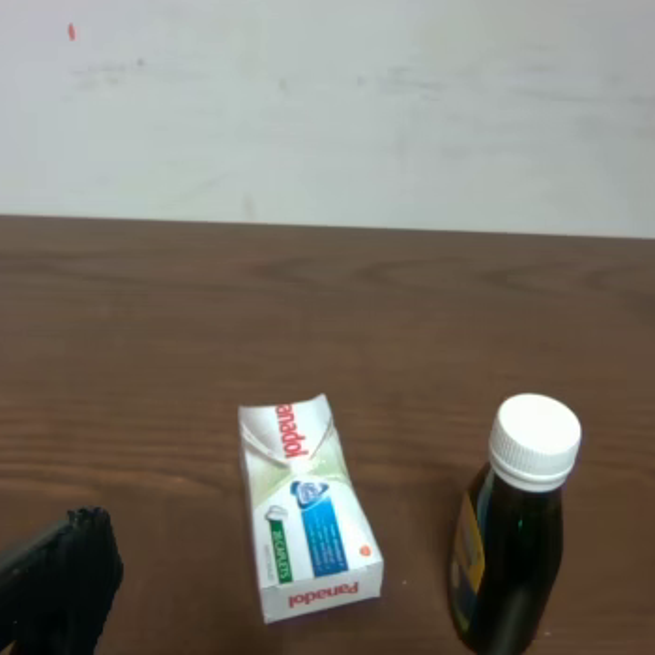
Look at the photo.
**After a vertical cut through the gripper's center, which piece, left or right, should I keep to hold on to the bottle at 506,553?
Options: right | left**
right

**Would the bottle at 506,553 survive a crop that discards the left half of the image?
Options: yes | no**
yes

